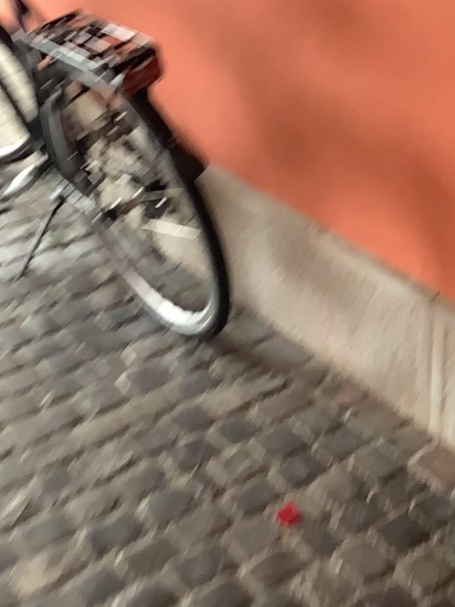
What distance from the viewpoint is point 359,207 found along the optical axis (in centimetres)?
216

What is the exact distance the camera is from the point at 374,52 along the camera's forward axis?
1.95 meters

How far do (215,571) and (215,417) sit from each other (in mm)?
450

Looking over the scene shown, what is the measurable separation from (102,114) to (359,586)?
118cm

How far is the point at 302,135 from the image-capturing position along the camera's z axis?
2.23 metres

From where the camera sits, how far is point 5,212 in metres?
3.25

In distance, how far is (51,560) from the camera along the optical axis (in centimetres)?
204

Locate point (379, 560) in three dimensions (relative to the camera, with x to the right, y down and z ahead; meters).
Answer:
(0.27, 0.46, 1.97)

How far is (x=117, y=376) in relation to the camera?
2517mm

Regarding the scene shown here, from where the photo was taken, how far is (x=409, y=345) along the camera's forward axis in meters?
2.16

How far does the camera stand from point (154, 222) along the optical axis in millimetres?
2384

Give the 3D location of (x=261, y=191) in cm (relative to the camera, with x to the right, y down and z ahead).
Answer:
(8, -25, 243)

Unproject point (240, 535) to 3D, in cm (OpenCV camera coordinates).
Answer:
(3, 43, 206)

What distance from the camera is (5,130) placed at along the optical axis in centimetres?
340
